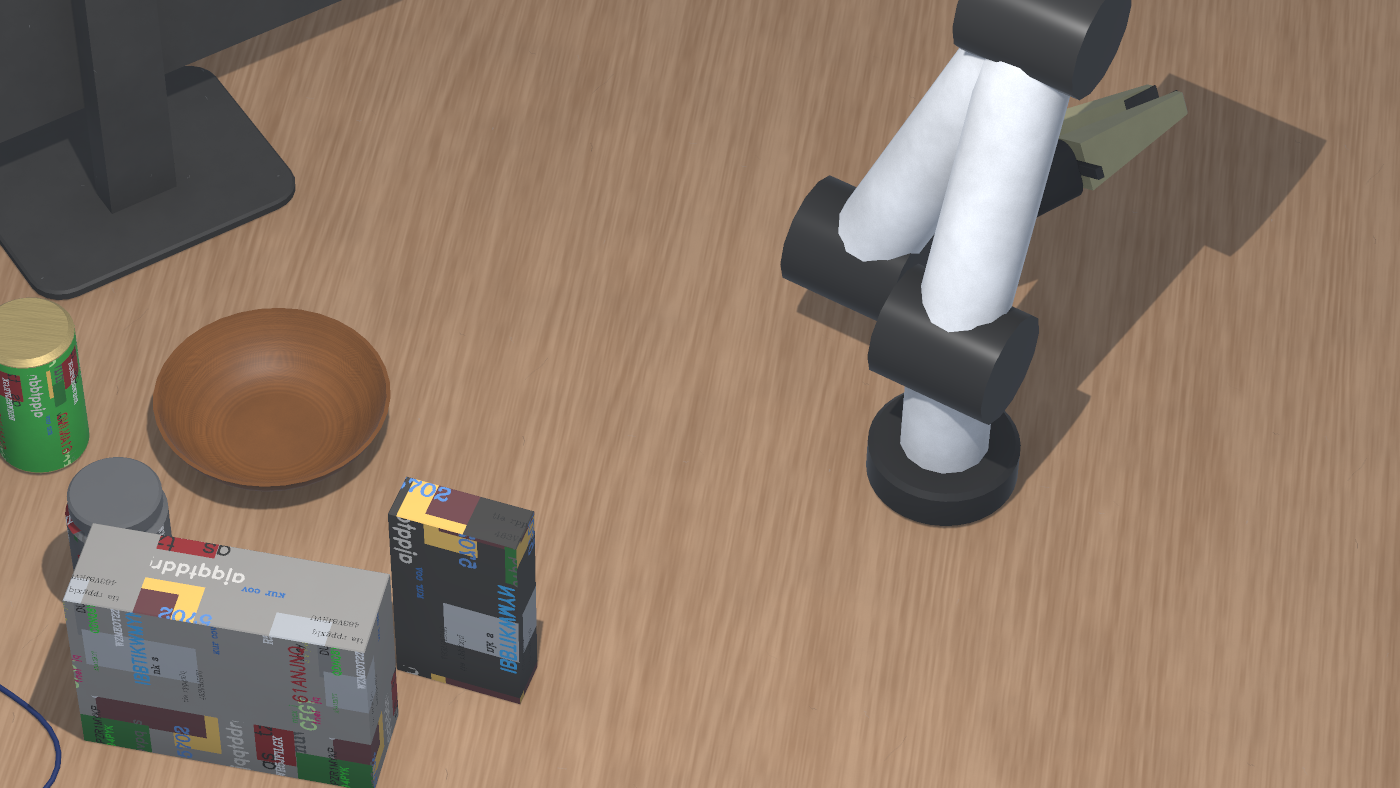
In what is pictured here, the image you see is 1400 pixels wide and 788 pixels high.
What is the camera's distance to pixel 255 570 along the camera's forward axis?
277.2 centimetres

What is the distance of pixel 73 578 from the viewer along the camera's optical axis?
2764 mm

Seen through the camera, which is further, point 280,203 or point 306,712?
point 280,203

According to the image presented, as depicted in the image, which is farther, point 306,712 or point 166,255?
point 166,255

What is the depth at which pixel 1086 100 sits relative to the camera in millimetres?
3291

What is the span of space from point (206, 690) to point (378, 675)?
0.377ft

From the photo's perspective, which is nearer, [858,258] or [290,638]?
[290,638]

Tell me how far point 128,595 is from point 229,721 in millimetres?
122

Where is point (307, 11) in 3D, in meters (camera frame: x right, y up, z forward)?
(-0.296, 0.289, 3.193)

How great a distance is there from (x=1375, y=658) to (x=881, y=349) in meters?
0.405

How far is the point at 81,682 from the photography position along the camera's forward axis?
281.8cm

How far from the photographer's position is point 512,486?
3.024 metres

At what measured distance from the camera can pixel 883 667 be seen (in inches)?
115.06

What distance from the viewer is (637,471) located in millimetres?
3035

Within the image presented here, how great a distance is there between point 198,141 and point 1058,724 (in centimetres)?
82.8

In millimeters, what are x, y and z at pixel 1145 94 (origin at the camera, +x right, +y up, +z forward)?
(333, 224, 3160)

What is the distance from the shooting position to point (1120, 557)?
2990mm

